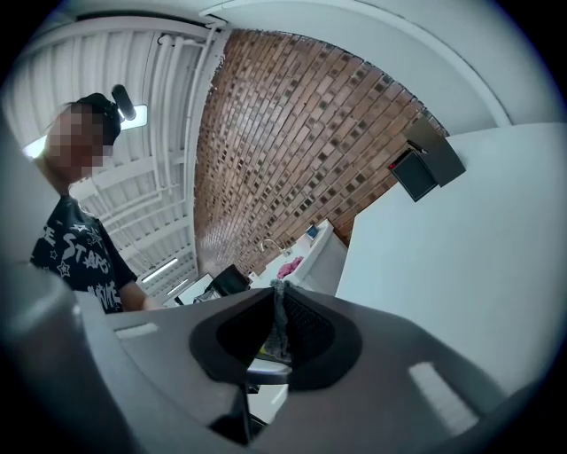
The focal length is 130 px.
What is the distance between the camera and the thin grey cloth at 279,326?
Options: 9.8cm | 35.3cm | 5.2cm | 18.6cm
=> 9.8cm
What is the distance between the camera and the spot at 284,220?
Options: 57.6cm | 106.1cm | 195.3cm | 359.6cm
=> 106.1cm
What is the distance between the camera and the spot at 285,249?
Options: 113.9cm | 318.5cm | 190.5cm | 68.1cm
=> 113.9cm
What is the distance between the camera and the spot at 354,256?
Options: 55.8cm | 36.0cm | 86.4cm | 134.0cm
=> 36.0cm
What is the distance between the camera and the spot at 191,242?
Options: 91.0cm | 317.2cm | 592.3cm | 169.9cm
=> 317.2cm
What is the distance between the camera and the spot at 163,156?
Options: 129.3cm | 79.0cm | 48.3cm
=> 129.3cm
